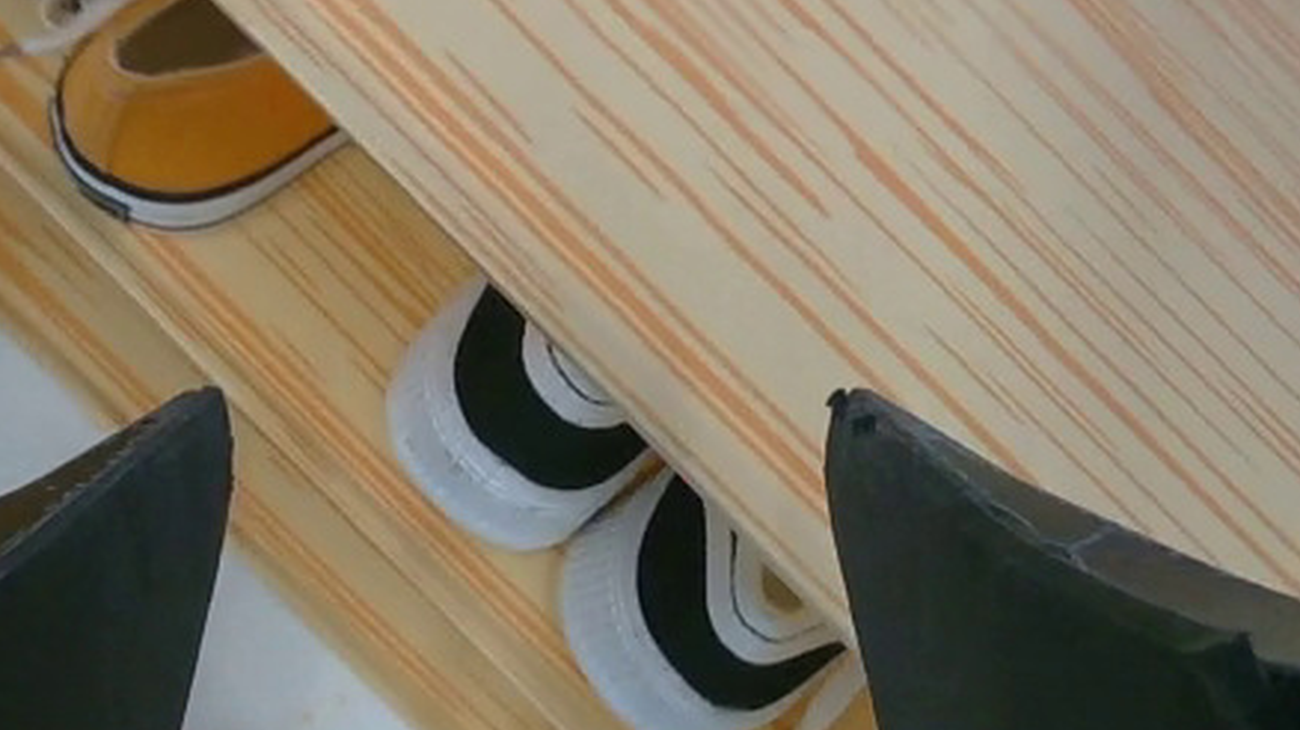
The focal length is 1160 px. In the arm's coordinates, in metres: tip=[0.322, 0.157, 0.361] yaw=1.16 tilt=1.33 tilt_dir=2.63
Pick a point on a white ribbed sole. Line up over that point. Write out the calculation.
White ribbed sole: at (517, 514)
Where the gripper would land: (452, 464)
Error right in the picture: about 0.060 m
Error up in the picture: about 0.025 m (as if seen from straight overhead; perspective puts the point's pixel below the landing spot)
Picture right, in the arm's axes = (cos(yaw), sin(yaw)) = (cos(1.16), sin(1.16)) = (0.399, 0.917)
Picture up, in the arm's axes = (-sin(yaw), cos(yaw)) = (-0.917, 0.399)
Move = error right * picture right + error up * picture up = 0.060 * (0.399, 0.917) + 0.025 * (-0.917, 0.399) = (0.001, 0.065) m
Goal = tip + move = (0.322, 0.157) + (0.001, 0.065) = (0.323, 0.222) m
Distance to move = sqrt(0.001^2 + 0.065^2) = 0.065 m
Lined up before the move (within 0.02 m)? 0.065 >= 0.02, so no
